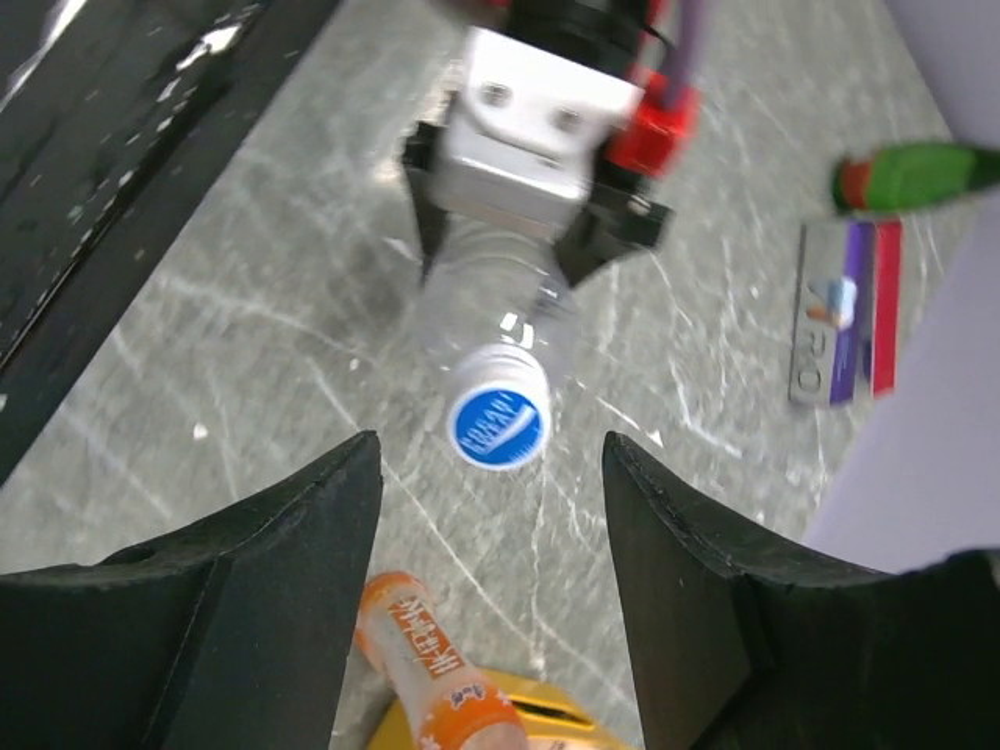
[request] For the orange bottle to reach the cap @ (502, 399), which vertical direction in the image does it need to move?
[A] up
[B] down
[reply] [A]
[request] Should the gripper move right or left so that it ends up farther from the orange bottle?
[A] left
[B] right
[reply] [B]
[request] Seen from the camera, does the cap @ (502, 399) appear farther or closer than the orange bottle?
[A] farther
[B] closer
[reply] [B]
